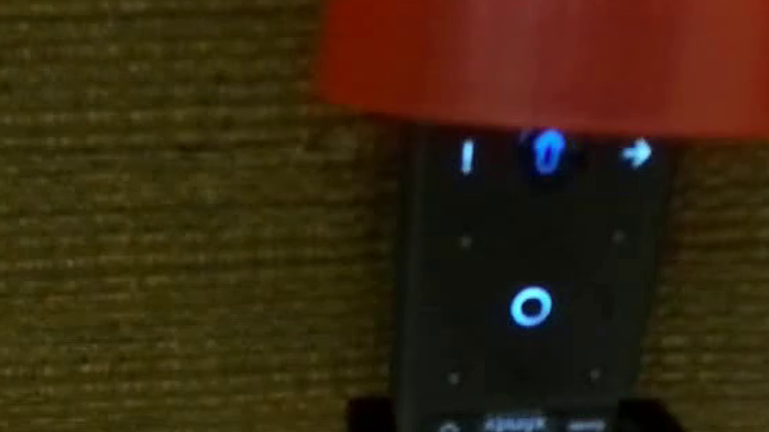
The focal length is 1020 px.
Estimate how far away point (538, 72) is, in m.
0.117
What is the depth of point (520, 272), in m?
0.161
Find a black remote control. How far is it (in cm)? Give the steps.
Location: (529, 262)
Edges: (394, 374), (625, 398)
Size in the image = sqrt((625 - 394)^2 + (398 - 374)^2) = 232 px
Actual size: about 3.9 cm
Depth = focal length * actual size / size in the image = 1020 * 3.9 / 232 = 17.1 cm
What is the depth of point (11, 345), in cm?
18.9
